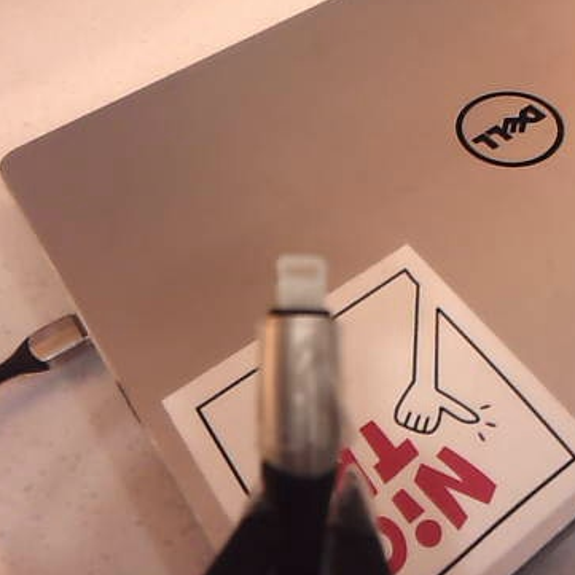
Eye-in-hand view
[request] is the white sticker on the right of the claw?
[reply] yes
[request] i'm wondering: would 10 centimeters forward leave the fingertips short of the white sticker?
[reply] no
